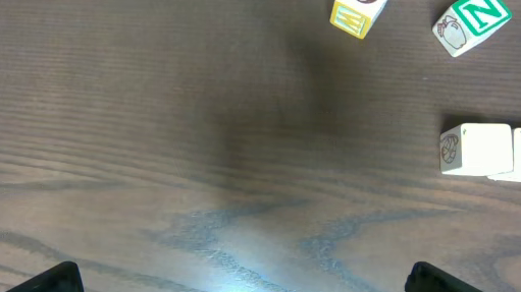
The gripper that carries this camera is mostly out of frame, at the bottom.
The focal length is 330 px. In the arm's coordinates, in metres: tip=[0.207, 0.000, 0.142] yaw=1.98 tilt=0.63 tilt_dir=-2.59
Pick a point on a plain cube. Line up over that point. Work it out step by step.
Plain cube: at (475, 143)
Going straight down, the gripper lands at: (259, 245)
Error right in the picture ≈ 0.137 m
Error up in the picture ≈ 0.068 m
Picture right, in the arm's axes = (cos(yaw), sin(yaw)) = (cos(1.98), sin(1.98)) = (-0.398, 0.917)
Picture up, in the arm's axes = (-sin(yaw), cos(yaw)) = (-0.917, -0.398)
Move = error right · picture right + error up · picture up = 0.137 · (-0.398, 0.917) + 0.068 · (-0.917, -0.398) = (-0.117, 0.099) m
Goal = tip + move = (0.207, 0.000) + (-0.117, 0.099) = (0.090, 0.099) m
Length of the move = √((-0.117)² + 0.099²) = 0.153 m
Lined up to begin with (within 0.02 m)? 0.153 ≥ 0.02, so no
